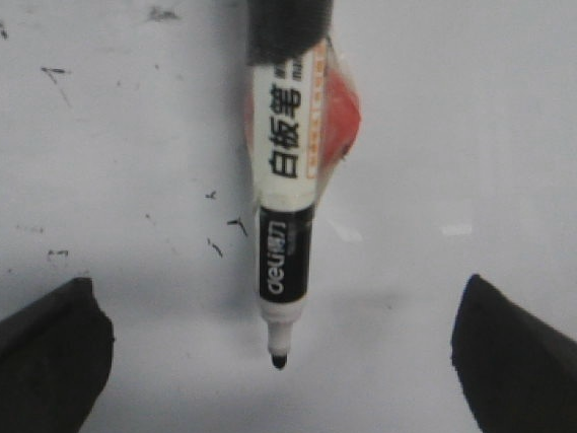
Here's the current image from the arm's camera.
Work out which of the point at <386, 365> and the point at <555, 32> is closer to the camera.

The point at <555, 32>

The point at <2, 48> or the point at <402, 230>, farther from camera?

The point at <402, 230>

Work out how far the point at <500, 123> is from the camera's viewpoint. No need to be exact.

14 centimetres

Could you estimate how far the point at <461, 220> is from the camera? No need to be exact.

15 centimetres

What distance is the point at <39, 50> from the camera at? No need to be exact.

12 centimetres

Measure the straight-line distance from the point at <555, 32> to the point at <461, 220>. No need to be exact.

6 centimetres

